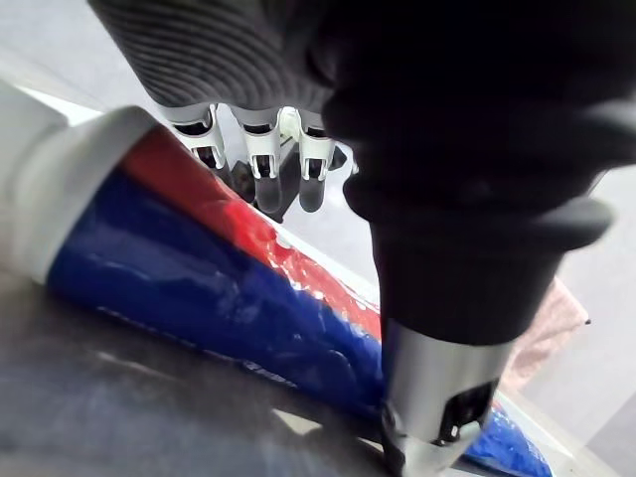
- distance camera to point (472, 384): 2.8 inches.
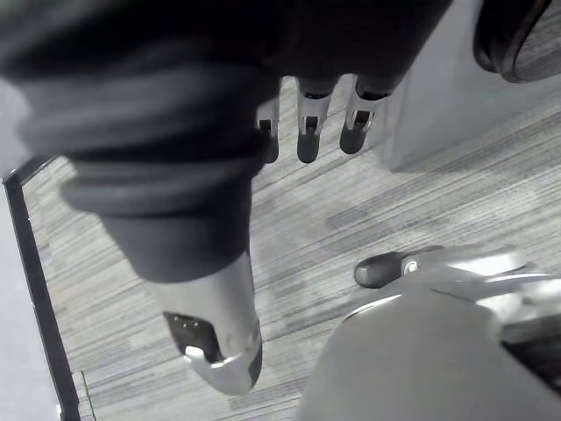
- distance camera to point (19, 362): 29.5 inches.
